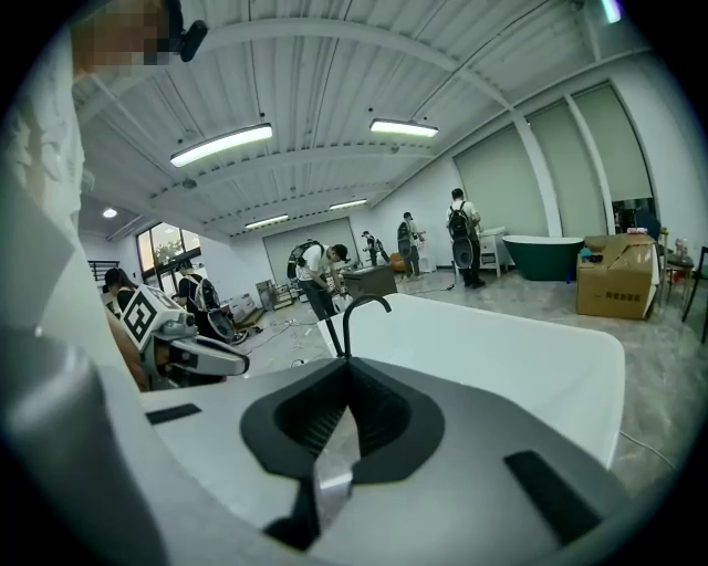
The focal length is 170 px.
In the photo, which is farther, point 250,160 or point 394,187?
point 394,187

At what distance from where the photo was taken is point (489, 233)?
7.863 feet

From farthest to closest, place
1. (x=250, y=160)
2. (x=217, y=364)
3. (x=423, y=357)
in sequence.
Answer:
(x=250, y=160)
(x=423, y=357)
(x=217, y=364)

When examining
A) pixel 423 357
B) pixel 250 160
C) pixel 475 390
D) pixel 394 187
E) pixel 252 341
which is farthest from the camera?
pixel 394 187

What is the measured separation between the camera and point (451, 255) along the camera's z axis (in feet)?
12.312

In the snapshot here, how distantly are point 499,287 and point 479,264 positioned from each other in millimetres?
528

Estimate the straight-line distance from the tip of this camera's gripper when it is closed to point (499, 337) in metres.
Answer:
0.705

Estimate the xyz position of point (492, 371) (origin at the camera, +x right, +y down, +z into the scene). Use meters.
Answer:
(0.422, 0.283, 0.375)

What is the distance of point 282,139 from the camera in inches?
75.37

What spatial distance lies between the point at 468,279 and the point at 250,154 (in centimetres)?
407.4

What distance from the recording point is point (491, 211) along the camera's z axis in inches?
103.43

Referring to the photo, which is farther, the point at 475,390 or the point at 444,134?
the point at 444,134

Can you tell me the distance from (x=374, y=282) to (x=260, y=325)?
10.672 feet

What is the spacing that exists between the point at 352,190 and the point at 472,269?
3841 millimetres

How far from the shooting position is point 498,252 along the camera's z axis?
7.761 feet

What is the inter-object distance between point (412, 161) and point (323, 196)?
2.562 metres

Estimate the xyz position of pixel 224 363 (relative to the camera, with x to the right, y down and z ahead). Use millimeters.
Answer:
(-160, 105, 163)

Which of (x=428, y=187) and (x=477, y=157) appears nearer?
(x=477, y=157)

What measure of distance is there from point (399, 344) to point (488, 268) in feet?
9.800

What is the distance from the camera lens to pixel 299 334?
8.573 ft

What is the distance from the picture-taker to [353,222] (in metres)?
5.296

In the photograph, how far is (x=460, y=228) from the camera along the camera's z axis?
2.263 m

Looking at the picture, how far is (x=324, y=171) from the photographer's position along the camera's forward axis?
326.1 cm

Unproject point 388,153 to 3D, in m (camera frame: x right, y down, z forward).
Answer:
(0.668, -2.335, 2.645)

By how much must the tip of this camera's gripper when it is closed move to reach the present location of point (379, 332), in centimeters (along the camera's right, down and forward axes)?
(15.3, 24.0, 76.5)

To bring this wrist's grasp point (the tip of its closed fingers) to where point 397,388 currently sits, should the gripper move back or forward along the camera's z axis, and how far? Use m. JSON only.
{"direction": "back", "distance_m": 0.039}

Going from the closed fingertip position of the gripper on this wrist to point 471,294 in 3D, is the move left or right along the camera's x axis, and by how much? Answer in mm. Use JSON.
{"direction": "right", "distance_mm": 1823}
